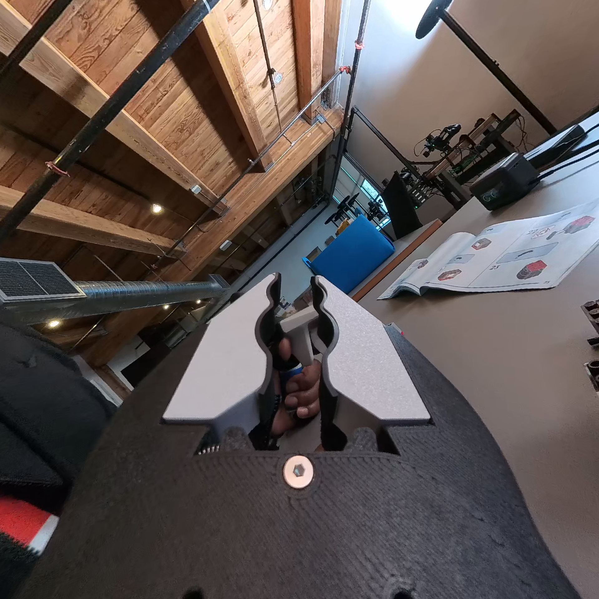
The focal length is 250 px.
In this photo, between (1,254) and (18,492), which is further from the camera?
(1,254)

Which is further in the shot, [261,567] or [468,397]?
[468,397]

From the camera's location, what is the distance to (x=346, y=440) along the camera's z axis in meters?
0.214

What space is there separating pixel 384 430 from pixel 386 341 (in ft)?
0.110

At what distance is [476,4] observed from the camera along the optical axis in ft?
6.999

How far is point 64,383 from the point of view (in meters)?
0.285

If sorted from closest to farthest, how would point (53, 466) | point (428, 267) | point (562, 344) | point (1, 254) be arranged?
point (562, 344) < point (53, 466) < point (428, 267) < point (1, 254)

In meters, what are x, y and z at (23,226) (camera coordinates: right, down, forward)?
(-2.502, -0.660, 2.276)

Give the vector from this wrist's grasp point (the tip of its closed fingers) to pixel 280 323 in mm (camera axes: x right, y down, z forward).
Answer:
(-20, 43, 137)

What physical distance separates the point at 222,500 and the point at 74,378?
377mm

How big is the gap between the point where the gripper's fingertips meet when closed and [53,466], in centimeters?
25.1

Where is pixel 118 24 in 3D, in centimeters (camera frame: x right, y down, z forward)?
(-141.7, -215.8, 197.0)

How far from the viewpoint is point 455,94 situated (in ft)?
9.207

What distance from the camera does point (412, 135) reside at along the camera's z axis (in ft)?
12.142

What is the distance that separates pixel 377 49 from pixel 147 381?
4.510m

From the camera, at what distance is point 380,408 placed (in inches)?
2.64

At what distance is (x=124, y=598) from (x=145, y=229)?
481.7 cm

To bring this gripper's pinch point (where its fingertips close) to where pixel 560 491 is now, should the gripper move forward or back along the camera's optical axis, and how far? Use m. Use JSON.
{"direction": "back", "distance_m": 0.055}

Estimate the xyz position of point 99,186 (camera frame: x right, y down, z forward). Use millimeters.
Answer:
(-2316, -1303, 2904)

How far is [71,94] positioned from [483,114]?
3818mm

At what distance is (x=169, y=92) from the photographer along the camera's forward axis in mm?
2653

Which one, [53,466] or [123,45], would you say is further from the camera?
[123,45]

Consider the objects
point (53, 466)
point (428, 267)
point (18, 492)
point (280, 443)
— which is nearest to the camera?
point (18, 492)

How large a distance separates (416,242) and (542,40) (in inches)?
95.79

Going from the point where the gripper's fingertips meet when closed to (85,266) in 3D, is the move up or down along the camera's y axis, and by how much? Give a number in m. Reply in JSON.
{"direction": "up", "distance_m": 0.458}

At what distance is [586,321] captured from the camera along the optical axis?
0.147 metres

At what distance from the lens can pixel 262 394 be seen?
70mm
